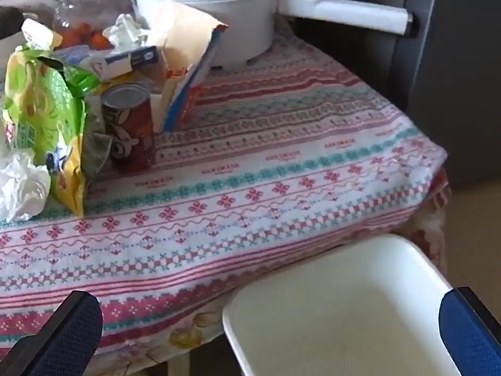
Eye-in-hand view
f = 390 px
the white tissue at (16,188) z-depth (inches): 12
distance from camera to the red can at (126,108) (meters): 0.33
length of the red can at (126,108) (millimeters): 89
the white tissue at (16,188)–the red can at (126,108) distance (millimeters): 134
